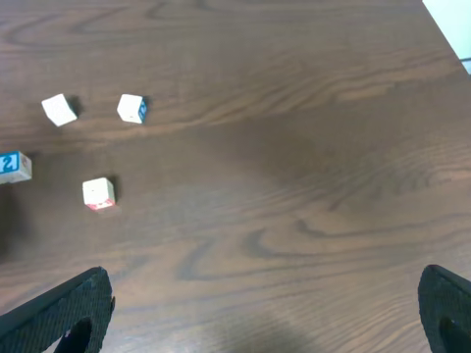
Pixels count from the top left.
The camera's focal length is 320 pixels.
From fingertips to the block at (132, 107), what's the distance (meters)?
0.443 m.
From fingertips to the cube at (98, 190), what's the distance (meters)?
0.387 m.
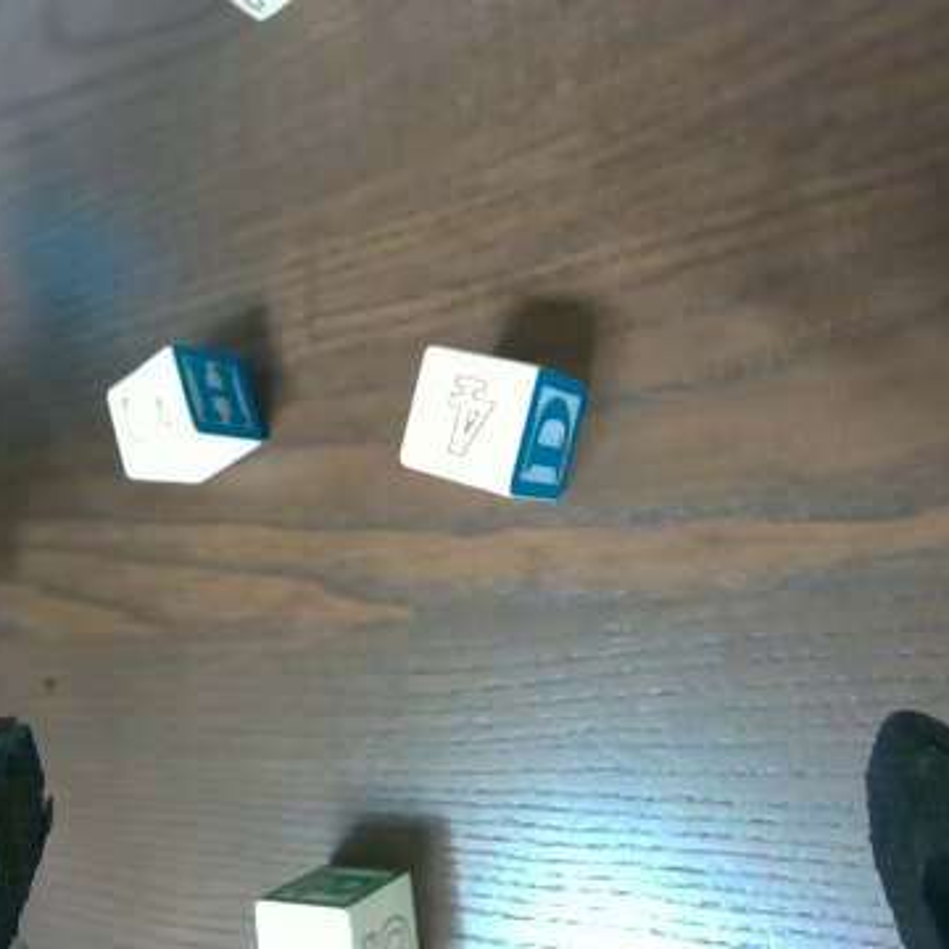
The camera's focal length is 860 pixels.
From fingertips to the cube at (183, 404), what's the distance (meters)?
0.174 m.
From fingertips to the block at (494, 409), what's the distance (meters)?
0.109 m.
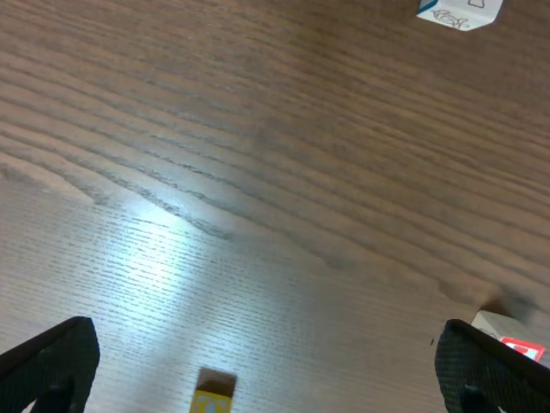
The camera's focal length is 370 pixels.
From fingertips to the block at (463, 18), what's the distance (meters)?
0.191 m.
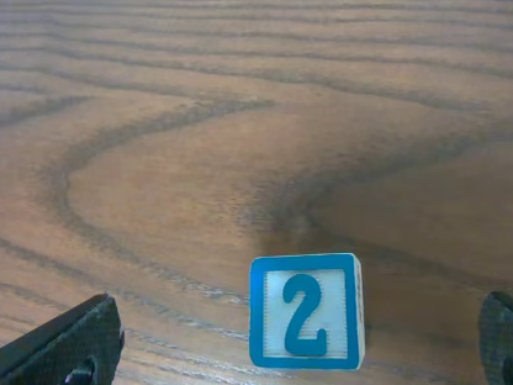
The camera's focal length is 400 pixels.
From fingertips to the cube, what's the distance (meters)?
0.015 m.
